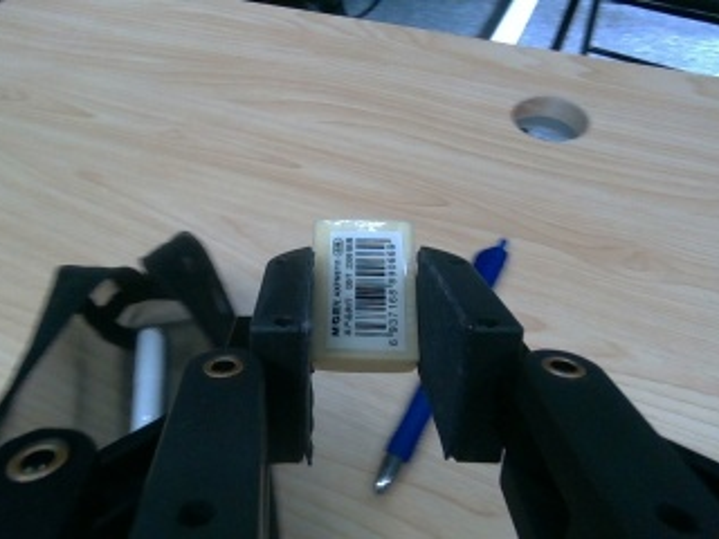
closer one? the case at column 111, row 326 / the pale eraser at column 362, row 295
the pale eraser
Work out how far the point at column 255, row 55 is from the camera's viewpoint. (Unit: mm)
~401 millimetres
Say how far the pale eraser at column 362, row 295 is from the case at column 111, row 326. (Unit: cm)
~17.7 centimetres
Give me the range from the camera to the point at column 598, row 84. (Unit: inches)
~14.4 inches
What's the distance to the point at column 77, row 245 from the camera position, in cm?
~28.1 centimetres
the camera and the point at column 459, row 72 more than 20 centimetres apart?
yes
